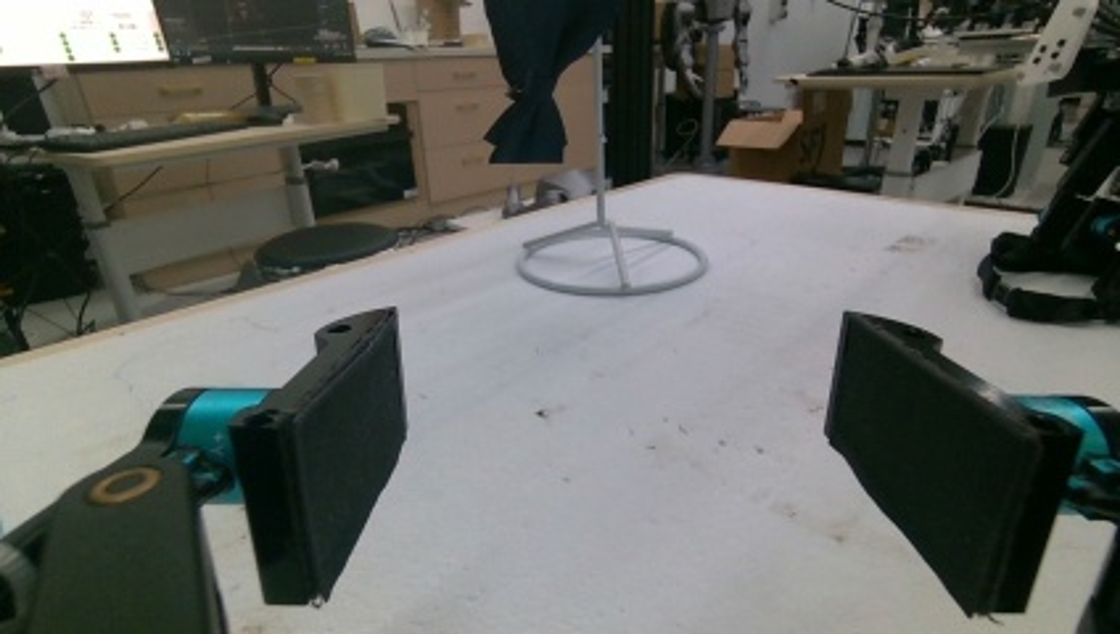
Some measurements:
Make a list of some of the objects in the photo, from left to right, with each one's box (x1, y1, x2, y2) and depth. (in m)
- white desk: [0, 177, 1120, 634]; 0.215 m
- black keyboard: [40, 119, 248, 153]; 1.245 m
- white desk: [48, 122, 388, 322]; 1.535 m
- wooden drawer cabinet: [77, 66, 254, 122]; 2.137 m
- black round stool: [254, 222, 399, 283]; 1.224 m
- wooden drawer cabinet: [415, 55, 507, 92]; 2.752 m
- wooden drawer cabinet: [420, 90, 510, 148]; 2.895 m
- wooden drawer cabinet: [425, 143, 512, 201]; 2.997 m
- dark blue cloth: [486, 0, 621, 164]; 0.302 m
- gray metal stand: [518, 42, 708, 296]; 0.478 m
- cardboard box: [674, 42, 737, 98]; 3.540 m
- gray metal stand: [695, 21, 724, 174]; 3.477 m
- cardboard box: [718, 90, 851, 182]; 2.094 m
- white desk: [782, 69, 1014, 201]; 2.141 m

